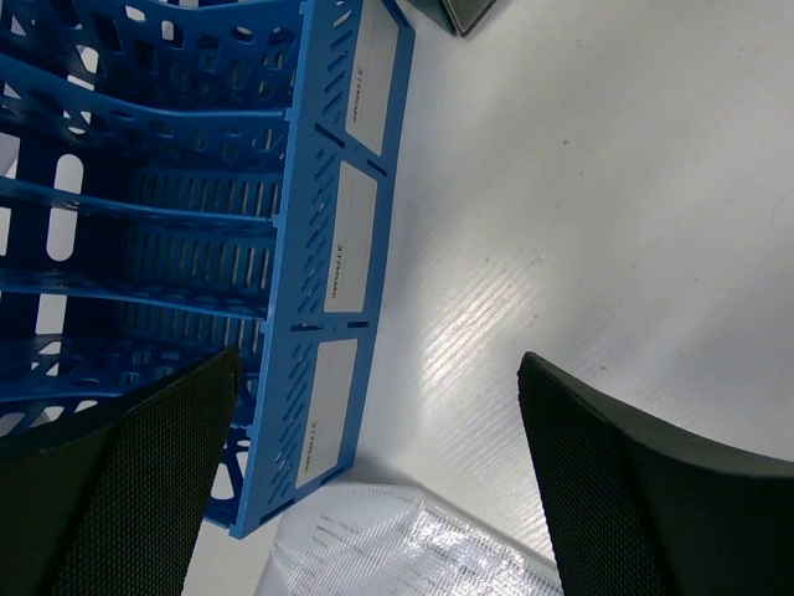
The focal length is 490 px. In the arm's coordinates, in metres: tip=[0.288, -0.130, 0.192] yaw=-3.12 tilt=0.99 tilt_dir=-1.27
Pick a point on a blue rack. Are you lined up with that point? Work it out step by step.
Blue rack: at (232, 129)
Where the gripper would land if lowered vertically: (494, 343)
Error right in the picture: about -0.126 m
Error up in the picture: about 0.120 m
Picture right, in the arm's axes = (cos(yaw), sin(yaw)) = (cos(-3.12), sin(-3.12)) = (-1.000, -0.022)
Picture up, in the arm's axes = (-sin(yaw), cos(yaw)) = (0.022, -1.000)
Move = error right * picture right + error up * picture up = -0.126 * (-1.000, -0.022) + 0.120 * (0.022, -1.000) = (0.129, -0.117) m
Target = tip + move = (0.288, -0.130) + (0.129, -0.117) = (0.417, -0.247) m
Distance to move = sqrt(0.129^2 + (-0.117)^2) = 0.174 m
Lined up (within 0.02 m)? 0.174 >= 0.02, so no
